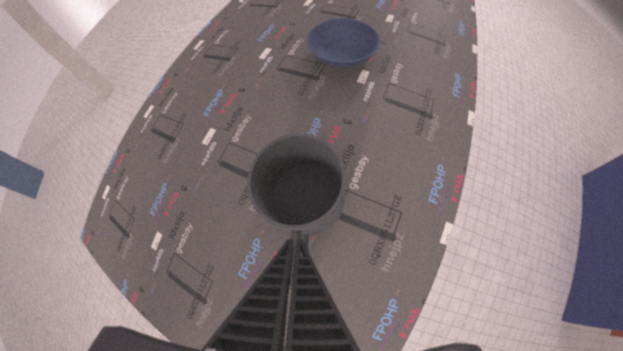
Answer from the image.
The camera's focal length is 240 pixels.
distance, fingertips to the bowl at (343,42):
34.3 cm.
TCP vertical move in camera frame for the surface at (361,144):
Up.
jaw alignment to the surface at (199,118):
Left: 16.8 cm / up: 5.0 cm.
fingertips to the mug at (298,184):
15.3 cm.
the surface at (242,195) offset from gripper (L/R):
Left: 7.7 cm.
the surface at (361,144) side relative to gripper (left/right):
Right.
